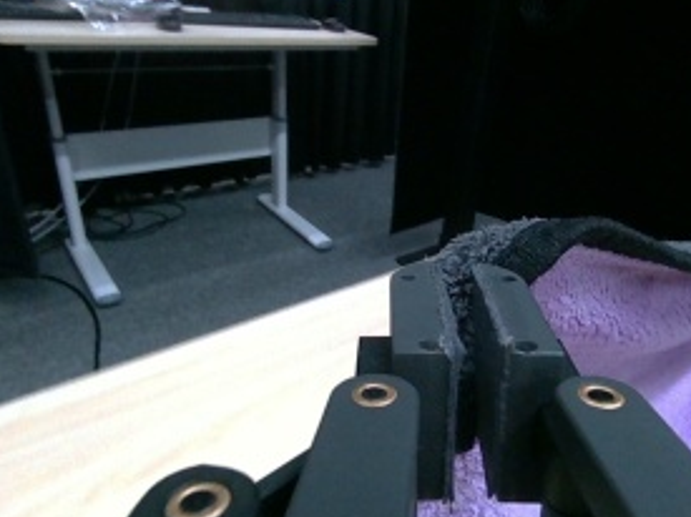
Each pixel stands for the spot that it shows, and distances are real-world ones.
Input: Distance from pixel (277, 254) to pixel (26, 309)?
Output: Roughly 0.82 m
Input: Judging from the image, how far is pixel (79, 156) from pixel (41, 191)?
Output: Roughly 0.44 m
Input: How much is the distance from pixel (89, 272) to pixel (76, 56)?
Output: Roughly 0.79 m
